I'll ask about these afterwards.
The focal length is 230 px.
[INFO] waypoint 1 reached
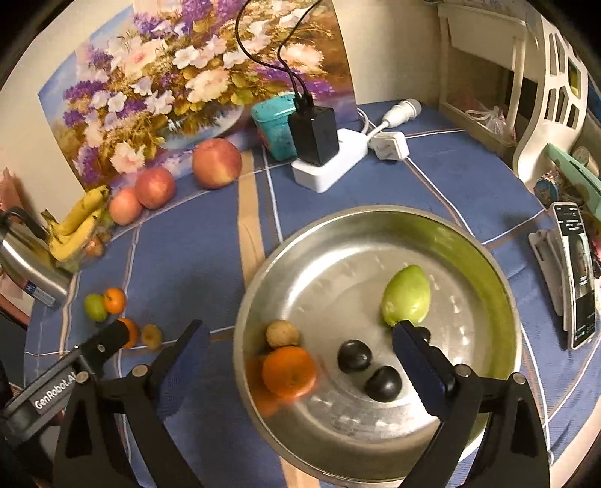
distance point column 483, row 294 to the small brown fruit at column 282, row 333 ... 0.181 m
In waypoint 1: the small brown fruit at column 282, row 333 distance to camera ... 0.172 m
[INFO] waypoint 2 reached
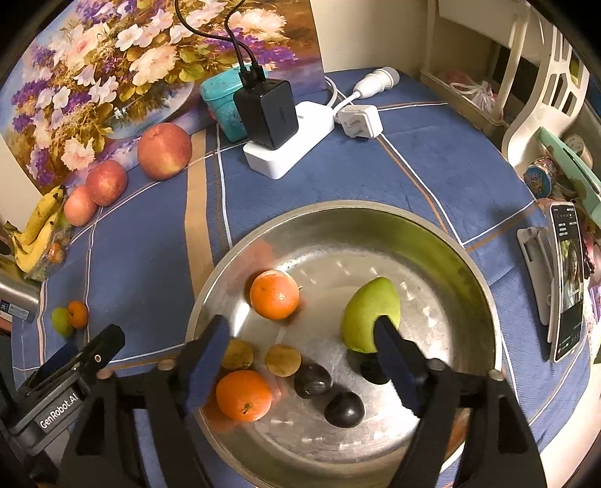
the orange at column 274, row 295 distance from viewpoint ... 0.157 m
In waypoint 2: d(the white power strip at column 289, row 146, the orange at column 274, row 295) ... 0.155 m
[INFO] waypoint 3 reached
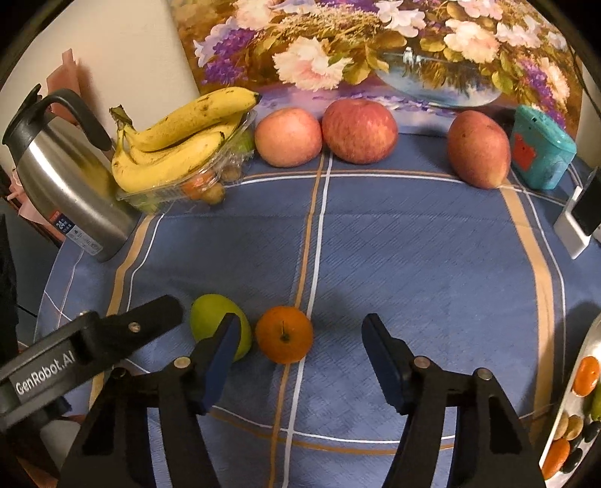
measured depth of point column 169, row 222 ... 0.246 m
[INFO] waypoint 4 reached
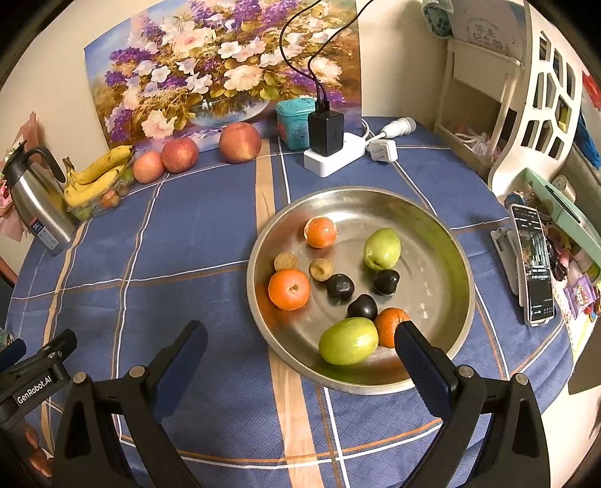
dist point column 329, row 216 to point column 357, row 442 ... 0.253 m
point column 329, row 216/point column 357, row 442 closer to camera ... point column 357, row 442
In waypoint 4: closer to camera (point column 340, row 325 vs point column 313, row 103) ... point column 340, row 325
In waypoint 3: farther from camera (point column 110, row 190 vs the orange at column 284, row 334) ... point column 110, row 190
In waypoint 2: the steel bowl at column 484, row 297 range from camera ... 0.129 m
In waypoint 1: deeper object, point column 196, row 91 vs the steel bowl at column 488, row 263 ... point column 196, row 91
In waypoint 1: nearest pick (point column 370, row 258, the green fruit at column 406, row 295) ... the green fruit at column 406, row 295
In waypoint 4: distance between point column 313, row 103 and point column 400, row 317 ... 0.370 m
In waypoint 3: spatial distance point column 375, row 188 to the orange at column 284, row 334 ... 0.153 m
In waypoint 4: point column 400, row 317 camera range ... 0.183 m
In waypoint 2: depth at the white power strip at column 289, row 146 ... 0.220 m
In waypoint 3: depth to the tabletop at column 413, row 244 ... 0.165 m
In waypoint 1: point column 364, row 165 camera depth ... 0.295 m
